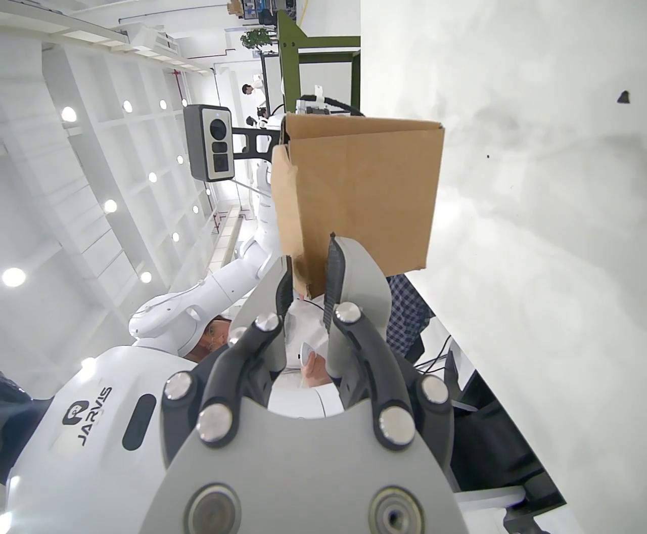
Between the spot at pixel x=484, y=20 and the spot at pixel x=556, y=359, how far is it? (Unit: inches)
About 13 in.
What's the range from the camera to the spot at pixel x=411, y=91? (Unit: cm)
About 34 cm.
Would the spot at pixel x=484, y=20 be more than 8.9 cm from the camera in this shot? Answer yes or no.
Yes.
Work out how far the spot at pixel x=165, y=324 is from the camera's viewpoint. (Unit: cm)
About 49 cm.
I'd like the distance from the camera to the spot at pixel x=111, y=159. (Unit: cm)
About 396 cm.
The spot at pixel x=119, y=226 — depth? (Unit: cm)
About 423 cm.
